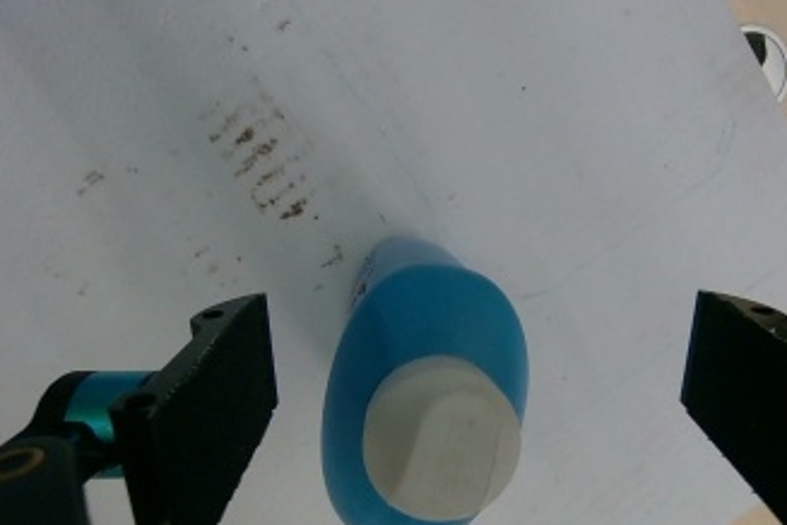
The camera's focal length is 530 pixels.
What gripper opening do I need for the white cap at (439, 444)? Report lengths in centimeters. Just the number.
3.3
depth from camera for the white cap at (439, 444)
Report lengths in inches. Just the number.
4.1
